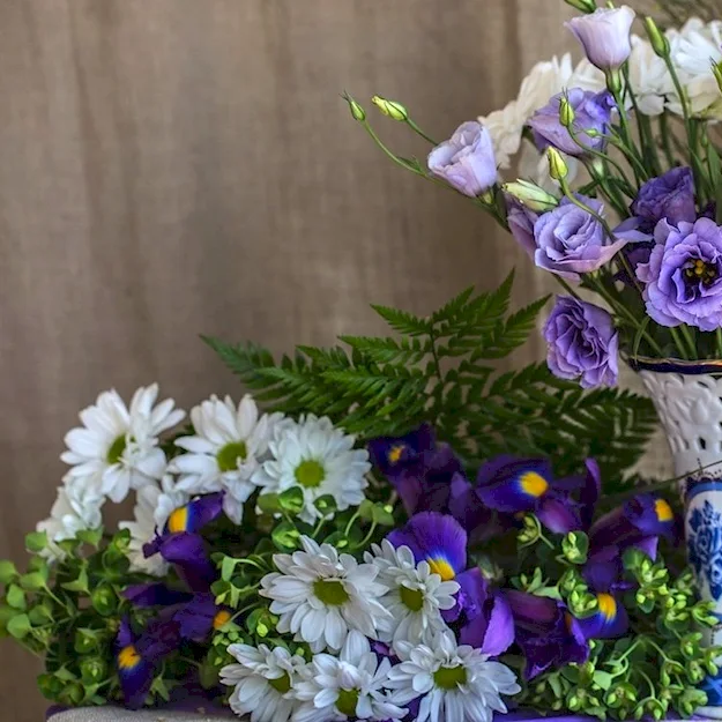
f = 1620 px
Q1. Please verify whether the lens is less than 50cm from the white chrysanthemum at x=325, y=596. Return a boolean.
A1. False

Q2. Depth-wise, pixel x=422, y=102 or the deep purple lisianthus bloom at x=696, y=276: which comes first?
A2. The deep purple lisianthus bloom at x=696, y=276 is nearer the lens.

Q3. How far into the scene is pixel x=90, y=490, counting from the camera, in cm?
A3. Approximately 104.0cm.

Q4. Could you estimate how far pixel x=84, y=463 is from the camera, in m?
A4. Its depth is about 1.064m.

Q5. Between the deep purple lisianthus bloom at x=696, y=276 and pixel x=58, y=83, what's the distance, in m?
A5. Looks like 0.608m.

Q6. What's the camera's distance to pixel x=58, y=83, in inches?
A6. It's about 48.7in away.

